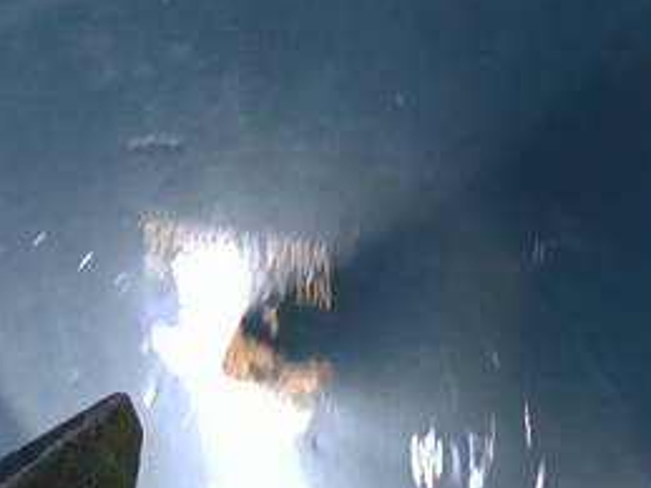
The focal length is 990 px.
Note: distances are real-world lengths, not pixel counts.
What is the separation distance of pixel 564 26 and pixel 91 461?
81mm

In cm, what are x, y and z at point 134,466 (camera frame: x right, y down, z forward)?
(-2.8, 3.3, 14.8)

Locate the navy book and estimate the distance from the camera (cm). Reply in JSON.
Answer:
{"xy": [338, 124], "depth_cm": 13.5}

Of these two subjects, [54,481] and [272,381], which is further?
[272,381]

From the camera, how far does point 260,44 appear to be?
139mm

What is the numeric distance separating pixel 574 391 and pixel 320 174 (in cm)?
4.6

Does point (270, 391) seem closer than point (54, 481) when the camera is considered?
No

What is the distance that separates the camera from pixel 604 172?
0.381 ft

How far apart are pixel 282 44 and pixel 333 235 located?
1.07 inches

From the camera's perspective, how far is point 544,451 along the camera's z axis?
5.17 inches

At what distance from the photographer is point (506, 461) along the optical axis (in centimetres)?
13.5

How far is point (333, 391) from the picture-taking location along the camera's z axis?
0.148 meters

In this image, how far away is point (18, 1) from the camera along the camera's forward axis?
0.529 ft

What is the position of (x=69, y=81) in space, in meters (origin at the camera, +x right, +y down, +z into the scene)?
(-0.040, -0.025, 0.159)

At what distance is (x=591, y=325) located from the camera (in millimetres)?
123

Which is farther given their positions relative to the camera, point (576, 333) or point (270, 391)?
point (270, 391)

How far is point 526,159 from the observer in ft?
0.397

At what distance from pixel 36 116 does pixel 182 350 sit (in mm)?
44
